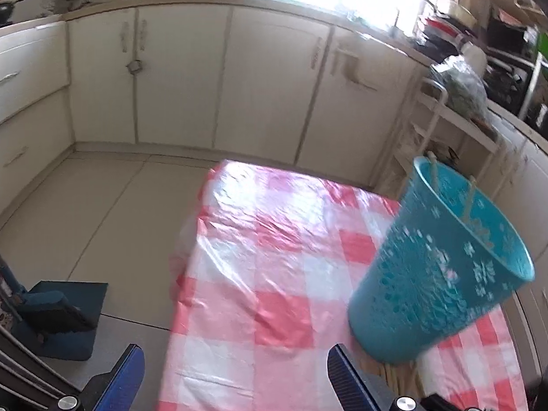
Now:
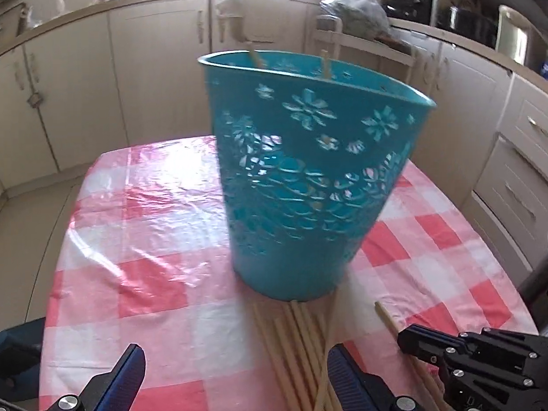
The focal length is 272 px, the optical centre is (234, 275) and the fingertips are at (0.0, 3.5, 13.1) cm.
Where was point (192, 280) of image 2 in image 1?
[318, 326]
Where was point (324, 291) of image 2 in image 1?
[406, 361]
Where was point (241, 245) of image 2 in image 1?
[374, 315]
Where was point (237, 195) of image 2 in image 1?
[399, 286]
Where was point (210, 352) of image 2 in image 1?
[326, 392]
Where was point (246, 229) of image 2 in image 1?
[389, 309]
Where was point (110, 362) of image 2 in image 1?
[243, 384]
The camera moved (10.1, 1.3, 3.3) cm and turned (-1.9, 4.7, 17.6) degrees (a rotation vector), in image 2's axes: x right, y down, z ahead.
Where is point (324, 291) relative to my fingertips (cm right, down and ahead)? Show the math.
Match in image 1: (406, 361)
Lens distortion: too large to triangulate
Depth ≈ 20.0 cm
Right of the camera ≈ 6.9 cm
Down from the camera ≈ 1.2 cm
From the fingertips = (right, down, depth) - fingertips = (6.9, 1.2, 20.0) - (0.0, 3.5, 13.1) = (6.9, -2.3, 6.9) cm
Is that point where the fingertips would close? no
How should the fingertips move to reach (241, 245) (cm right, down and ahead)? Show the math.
Match in image 1: (374, 315)
Lens distortion: too large to triangulate
Depth ≈ 18.2 cm
Right of the camera = (x - centre x) · depth / focal length = (241 - 234) · 18.2 / 272 = 0.5 cm
Down from the camera = (y - centre y) · depth / focal length = (245 - 275) · 18.2 / 272 = -2.0 cm
From the fingertips = (right, down, depth) - fingertips = (0.5, -2.0, 18.2) - (0.0, 3.5, 13.1) = (0.5, -5.5, 5.1) cm
Is that point where the fingertips would close? no
